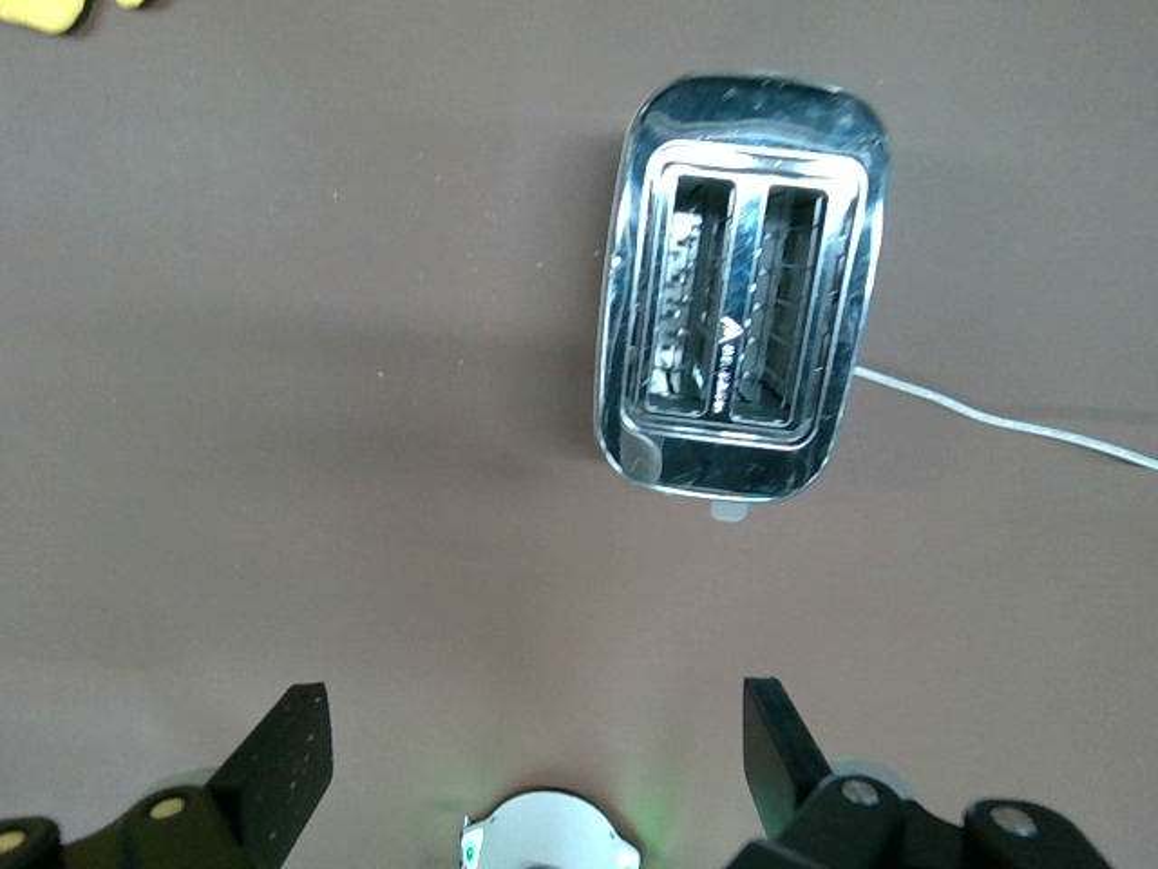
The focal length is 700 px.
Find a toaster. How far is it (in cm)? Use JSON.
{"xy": [746, 279], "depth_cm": 40.8}
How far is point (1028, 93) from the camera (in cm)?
53.1
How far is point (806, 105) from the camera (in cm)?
38.2
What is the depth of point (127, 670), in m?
0.728
